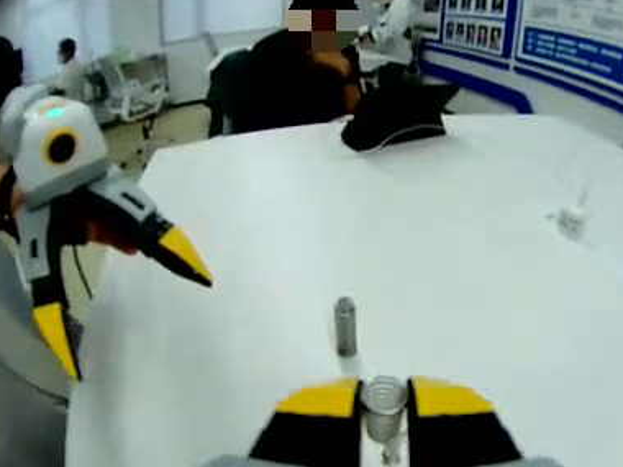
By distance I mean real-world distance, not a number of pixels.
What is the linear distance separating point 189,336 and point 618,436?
1.193 feet

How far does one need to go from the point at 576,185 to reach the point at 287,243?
50.2cm

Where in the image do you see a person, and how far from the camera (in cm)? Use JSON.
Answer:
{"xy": [294, 59], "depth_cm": 92.5}

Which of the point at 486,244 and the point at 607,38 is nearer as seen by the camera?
the point at 486,244

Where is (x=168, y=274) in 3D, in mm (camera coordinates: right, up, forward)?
(-159, -45, 356)

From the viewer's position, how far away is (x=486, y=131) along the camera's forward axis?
704mm

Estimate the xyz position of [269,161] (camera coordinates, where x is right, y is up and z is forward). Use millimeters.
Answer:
(-75, 124, 591)

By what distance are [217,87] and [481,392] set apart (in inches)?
49.47

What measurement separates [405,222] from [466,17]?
130.49 inches

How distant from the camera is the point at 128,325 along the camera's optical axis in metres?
0.30

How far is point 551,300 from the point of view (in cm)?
27.7

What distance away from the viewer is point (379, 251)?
0.37 m

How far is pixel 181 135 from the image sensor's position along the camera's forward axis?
126.60 inches

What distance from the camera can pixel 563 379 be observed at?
206 millimetres

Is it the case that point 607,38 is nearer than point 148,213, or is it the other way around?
point 148,213

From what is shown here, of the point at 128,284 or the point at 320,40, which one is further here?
the point at 320,40

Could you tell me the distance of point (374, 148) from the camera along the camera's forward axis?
61.6cm

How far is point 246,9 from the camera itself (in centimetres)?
365.2
